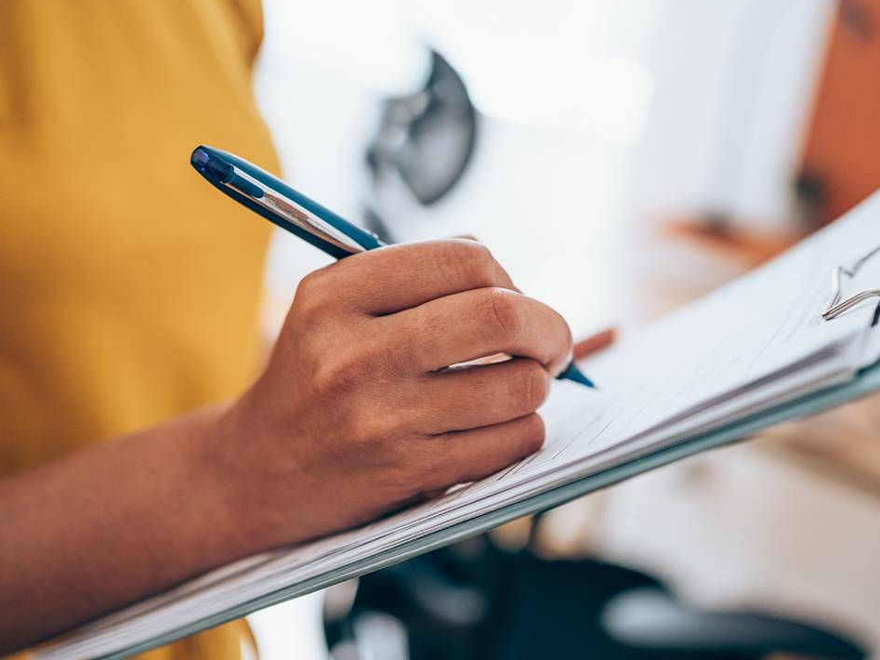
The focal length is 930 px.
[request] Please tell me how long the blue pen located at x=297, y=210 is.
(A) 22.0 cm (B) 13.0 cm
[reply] B
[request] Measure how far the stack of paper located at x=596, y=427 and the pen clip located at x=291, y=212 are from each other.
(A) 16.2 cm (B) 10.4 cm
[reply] B
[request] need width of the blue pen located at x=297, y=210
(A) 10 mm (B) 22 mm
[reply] A
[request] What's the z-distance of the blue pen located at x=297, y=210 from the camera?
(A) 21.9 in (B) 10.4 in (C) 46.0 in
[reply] B
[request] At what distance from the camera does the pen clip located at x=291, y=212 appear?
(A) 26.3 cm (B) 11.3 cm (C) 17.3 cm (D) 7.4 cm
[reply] A
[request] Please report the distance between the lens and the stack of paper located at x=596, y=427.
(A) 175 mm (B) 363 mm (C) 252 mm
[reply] C
